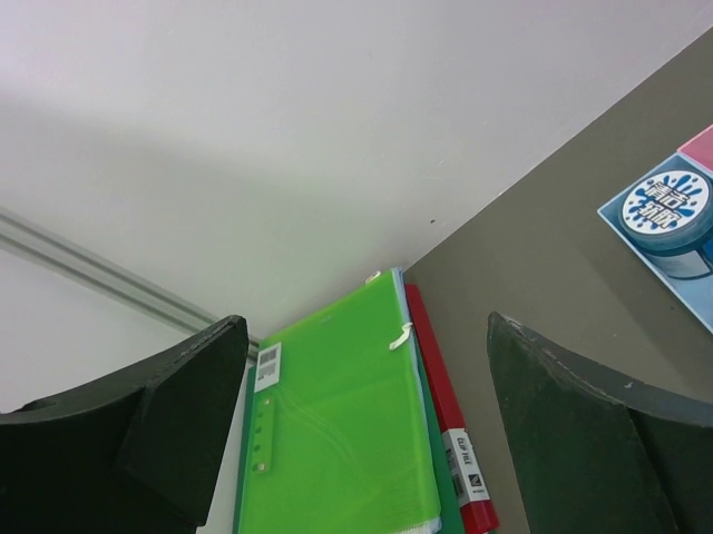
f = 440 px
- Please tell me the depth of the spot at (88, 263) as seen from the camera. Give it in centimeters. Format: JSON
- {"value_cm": 54.8}
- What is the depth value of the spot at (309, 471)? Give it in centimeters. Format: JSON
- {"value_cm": 46.8}
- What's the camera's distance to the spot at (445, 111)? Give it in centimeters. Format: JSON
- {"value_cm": 50.8}
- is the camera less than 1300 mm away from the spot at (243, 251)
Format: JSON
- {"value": true}
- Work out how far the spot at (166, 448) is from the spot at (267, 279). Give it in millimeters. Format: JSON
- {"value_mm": 550}
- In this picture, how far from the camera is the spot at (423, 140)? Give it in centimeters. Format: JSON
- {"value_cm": 52.7}
